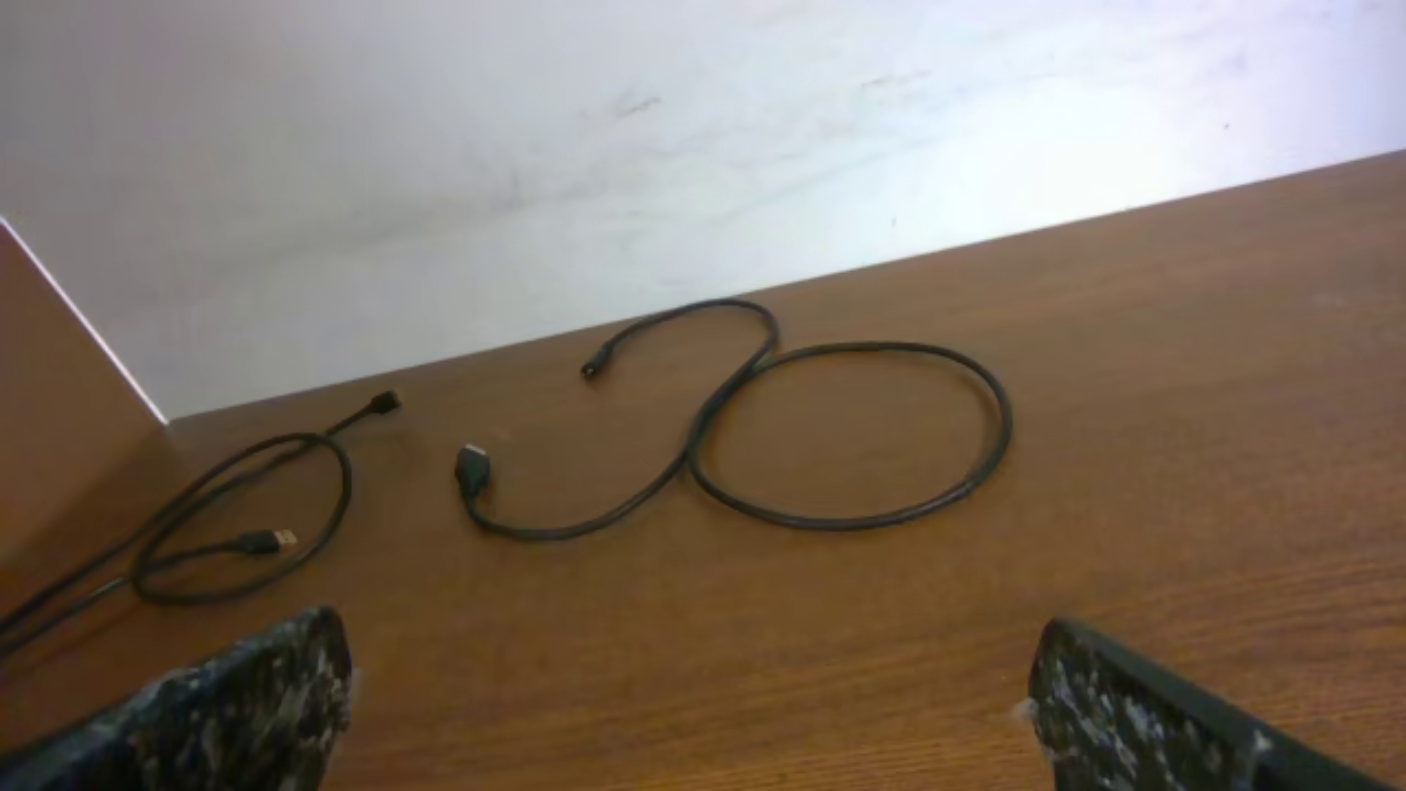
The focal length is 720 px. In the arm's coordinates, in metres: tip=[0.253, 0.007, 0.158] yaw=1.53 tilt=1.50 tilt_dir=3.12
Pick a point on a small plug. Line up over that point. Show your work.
Small plug: at (471, 469)
Going straight down, the gripper lands: below the image
Error right in the image ~ -0.191 m
Error up in the image ~ 0.305 m
Image right, in the arm's axes = (cos(yaw), sin(yaw)) = (cos(1.53), sin(1.53)) = (0.041, 0.999)
Image up, in the arm's axes = (-sin(yaw), cos(yaw)) = (-0.999, 0.041)
Move = error right * image right + error up * image up = -0.191 * (0.041, 0.999) + 0.305 * (-0.999, 0.041) = (-0.313, -0.178) m
New position = tip + move = (0.253, 0.007) + (-0.313, -0.178) = (-0.060, -0.171) m
Distance to move = sqrt((-0.313)**2 + (-0.178)**2) = 0.360 m
Lined up before the move (within 0.02 m)? 0.360 >= 0.02, so no
